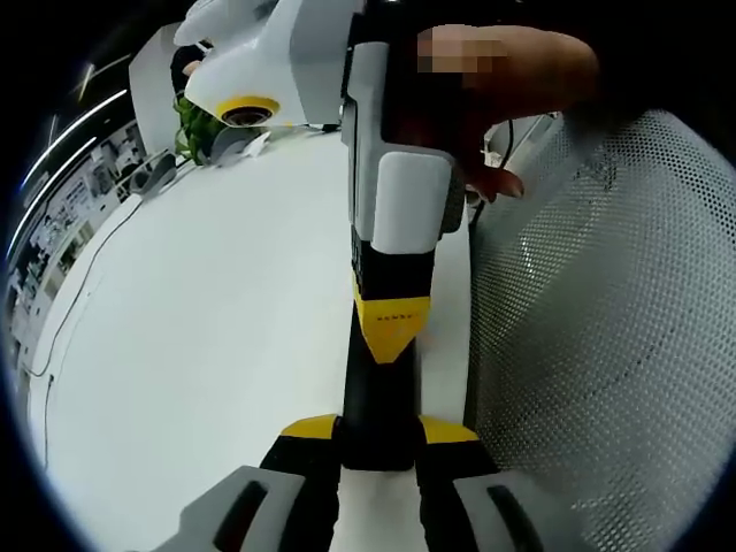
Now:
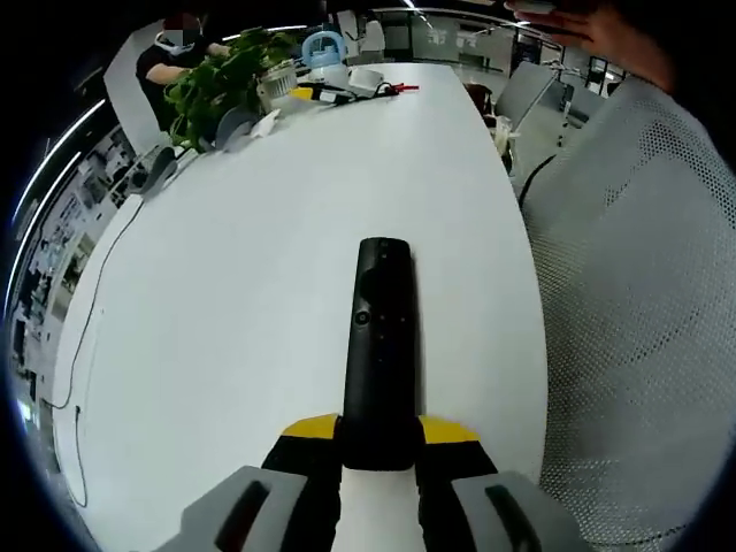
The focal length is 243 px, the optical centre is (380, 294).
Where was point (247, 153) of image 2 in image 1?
[240, 169]
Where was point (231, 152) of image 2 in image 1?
[224, 167]
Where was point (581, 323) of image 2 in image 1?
[513, 348]
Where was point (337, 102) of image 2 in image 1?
[325, 130]
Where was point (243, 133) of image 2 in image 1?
[235, 151]
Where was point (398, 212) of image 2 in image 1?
[341, 232]
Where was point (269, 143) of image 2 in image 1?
[255, 163]
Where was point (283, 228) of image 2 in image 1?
[241, 241]
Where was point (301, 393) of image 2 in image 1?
[219, 383]
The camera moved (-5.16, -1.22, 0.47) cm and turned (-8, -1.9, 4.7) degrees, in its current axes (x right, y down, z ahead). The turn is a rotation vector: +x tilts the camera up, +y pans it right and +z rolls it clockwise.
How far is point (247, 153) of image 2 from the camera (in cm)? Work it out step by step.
Match in image 1: (240, 169)
Lens distortion: too large to triangulate
Depth by eye ≈ 33.0 cm
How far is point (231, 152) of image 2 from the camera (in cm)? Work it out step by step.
Match in image 1: (224, 167)
Lens distortion: too large to triangulate
Depth by eye ≈ 35.4 cm
